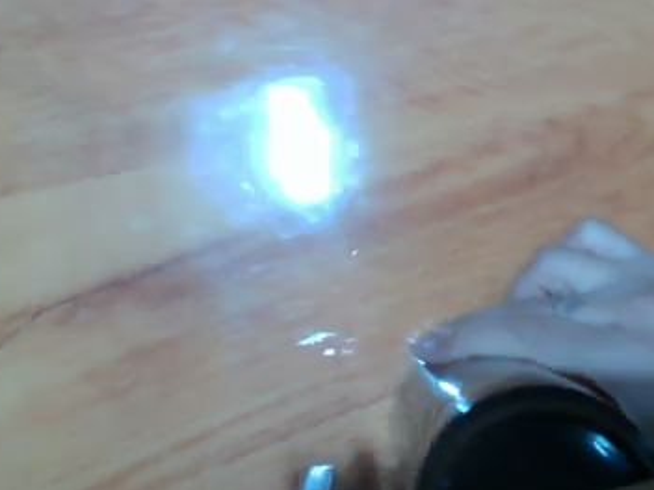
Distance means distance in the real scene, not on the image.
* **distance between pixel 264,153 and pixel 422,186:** 6.1 centimetres
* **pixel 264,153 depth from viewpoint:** 32.0 centimetres
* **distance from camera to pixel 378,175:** 31.8 centimetres
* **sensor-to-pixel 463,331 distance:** 29.1 centimetres
